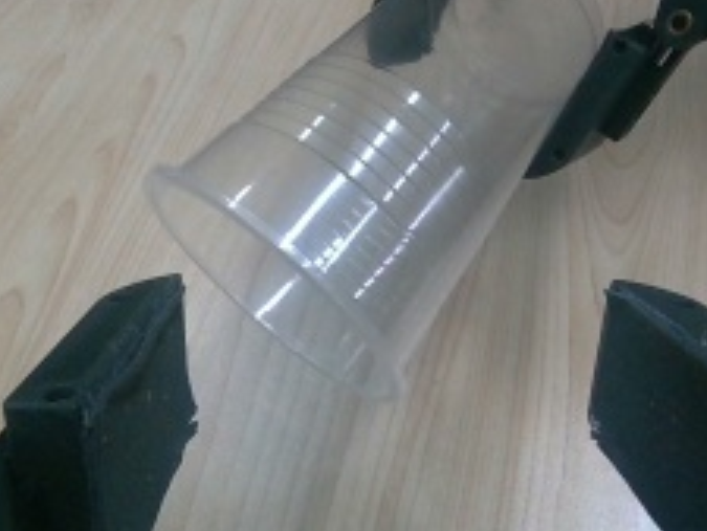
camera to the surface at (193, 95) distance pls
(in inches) Approximately 13.1in.
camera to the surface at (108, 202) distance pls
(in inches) Approximately 11.6in.
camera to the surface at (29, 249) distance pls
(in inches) Approximately 11.1in.
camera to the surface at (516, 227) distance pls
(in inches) Approximately 10.4in.
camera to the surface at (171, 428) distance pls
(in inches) Approximately 3.7in.
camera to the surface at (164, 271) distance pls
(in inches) Approximately 10.5in.
